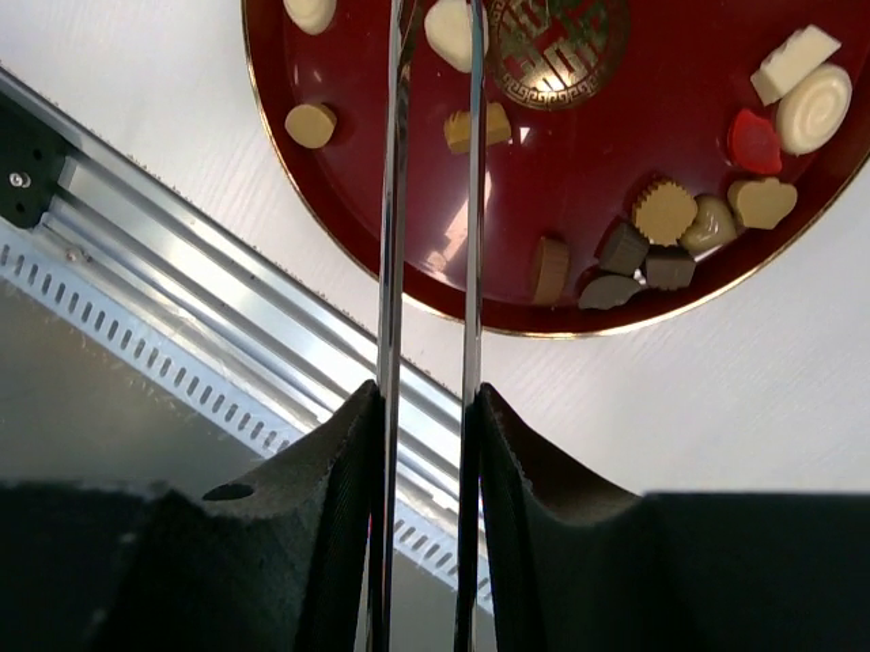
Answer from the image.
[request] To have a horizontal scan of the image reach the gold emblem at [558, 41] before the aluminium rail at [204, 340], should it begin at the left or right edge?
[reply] Right
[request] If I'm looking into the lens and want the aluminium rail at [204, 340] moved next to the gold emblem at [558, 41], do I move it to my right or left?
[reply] Left
